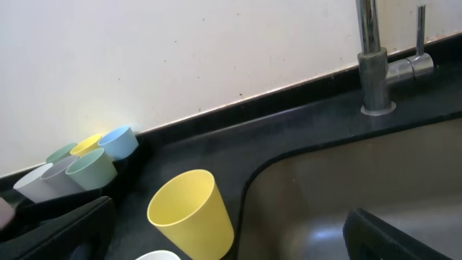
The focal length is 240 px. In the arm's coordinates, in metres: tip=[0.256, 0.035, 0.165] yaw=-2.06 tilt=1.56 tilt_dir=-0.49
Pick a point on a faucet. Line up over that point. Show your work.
Faucet: at (380, 74)
Spot straight below the gripper: below the picture
Offset right in the picture ≈ 0.186 m
Offset up in the picture ≈ 0.264 m
Picture right, in the arm's axes = (cos(yaw), sin(yaw)) = (cos(-2.06), sin(-2.06)) = (-0.470, -0.883)
Picture up, in the arm's axes = (-sin(yaw), cos(yaw)) = (0.883, -0.470)
Move = offset right · picture right + offset up · picture up = 0.186 · (-0.470, -0.883) + 0.264 · (0.883, -0.470) = (0.146, -0.288) m
Goal = tip + move = (0.256, 0.035) + (0.146, -0.288) = (0.402, -0.253) m
Distance to move = √(0.146² + (-0.288)²) = 0.323 m
Lined up before moving (within 0.02 m)? 0.323 ≥ 0.02, so no
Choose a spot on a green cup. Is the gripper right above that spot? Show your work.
Green cup: at (92, 172)
Spot straight below the gripper: below the picture
Offset right in the picture ≈ -0.308 m
Offset up in the picture ≈ 0.262 m
Picture right, in the arm's axes = (cos(yaw), sin(yaw)) = (cos(-2.06), sin(-2.06)) = (-0.470, -0.883)
Picture up, in the arm's axes = (-sin(yaw), cos(yaw)) = (0.883, -0.470)
Move = offset right · picture right + offset up · picture up = -0.308 · (-0.470, -0.883) + 0.262 · (0.883, -0.470) = (0.376, 0.149) m
Goal = tip + move = (0.256, 0.035) + (0.376, 0.149) = (0.632, 0.184) m
Distance to move = √(0.376² + 0.149²) = 0.404 m
Lined up (within 0.02 m)? 0.404 ≥ 0.02, so no
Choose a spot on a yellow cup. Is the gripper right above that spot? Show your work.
Yellow cup: at (183, 192)
Spot straight below the gripper: below the picture
Offset right in the picture ≈ -0.099 m
Offset up in the picture ≈ 0.137 m
Picture right, in the arm's axes = (cos(yaw), sin(yaw)) = (cos(-2.06), sin(-2.06)) = (-0.470, -0.883)
Picture up, in the arm's axes = (-sin(yaw), cos(yaw)) = (0.883, -0.470)
Move = offset right · picture right + offset up · picture up = -0.099 · (-0.470, -0.883) + 0.137 · (0.883, -0.470) = (0.168, 0.023) m
Goal = tip + move = (0.256, 0.035) + (0.168, 0.023) = (0.424, 0.058) m
Distance to move = √(0.168² + 0.023²) = 0.170 m
Lined up (within 0.02 m)? 0.170 ≥ 0.02, so no
